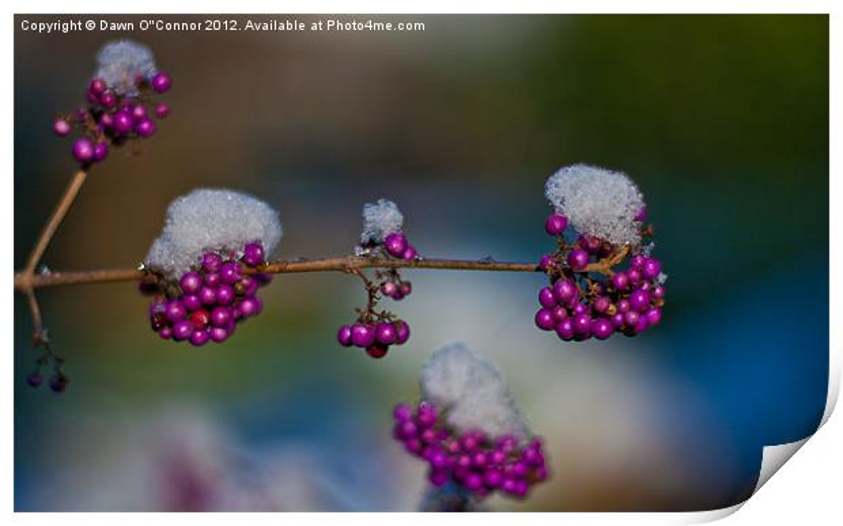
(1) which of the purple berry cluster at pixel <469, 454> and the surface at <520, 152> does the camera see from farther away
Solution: the surface at <520, 152>
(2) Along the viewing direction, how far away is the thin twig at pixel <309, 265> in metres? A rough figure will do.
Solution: 0.26 m
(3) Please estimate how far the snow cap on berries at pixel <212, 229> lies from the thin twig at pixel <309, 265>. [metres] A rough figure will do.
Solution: 0.03 m
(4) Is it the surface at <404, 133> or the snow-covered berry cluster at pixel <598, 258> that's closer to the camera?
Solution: the snow-covered berry cluster at pixel <598, 258>
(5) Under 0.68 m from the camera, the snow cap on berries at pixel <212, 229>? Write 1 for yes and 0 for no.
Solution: 1
